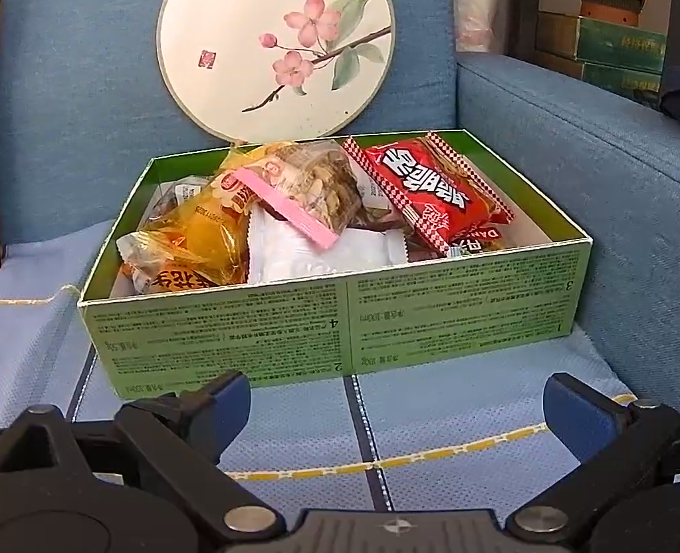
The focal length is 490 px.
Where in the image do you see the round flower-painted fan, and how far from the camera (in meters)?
(277, 35), 0.376 meters

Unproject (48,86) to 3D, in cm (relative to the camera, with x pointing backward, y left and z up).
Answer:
(-37.5, 27.4, 16.7)

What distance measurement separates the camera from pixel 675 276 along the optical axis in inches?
7.66

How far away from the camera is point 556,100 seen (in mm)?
305

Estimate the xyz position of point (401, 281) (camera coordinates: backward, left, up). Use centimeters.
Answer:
(-23.7, -2.9, -0.2)

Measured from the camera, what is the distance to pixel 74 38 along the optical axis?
1.211 feet

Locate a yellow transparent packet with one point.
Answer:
[197, 235]

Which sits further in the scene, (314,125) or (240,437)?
(314,125)

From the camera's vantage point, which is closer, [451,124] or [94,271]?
[94,271]

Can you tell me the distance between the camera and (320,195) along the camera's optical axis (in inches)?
10.14

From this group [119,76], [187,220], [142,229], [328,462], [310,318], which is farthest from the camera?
[119,76]

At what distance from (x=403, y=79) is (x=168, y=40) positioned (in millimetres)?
210

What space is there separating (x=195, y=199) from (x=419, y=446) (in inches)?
7.41

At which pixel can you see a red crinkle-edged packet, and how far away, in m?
(437, 198), 0.289 m

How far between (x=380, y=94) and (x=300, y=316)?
251 mm

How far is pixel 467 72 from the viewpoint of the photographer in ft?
1.359

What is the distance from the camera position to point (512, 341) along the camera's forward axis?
27.0 centimetres

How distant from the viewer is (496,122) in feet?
1.192

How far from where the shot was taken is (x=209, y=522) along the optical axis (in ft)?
0.190

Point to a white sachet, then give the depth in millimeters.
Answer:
(324, 255), 257 millimeters

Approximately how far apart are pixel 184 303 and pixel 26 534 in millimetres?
185

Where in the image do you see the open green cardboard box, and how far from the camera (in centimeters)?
[343,328], 24.9 centimeters

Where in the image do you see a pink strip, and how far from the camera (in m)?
(289, 210), 0.261 m
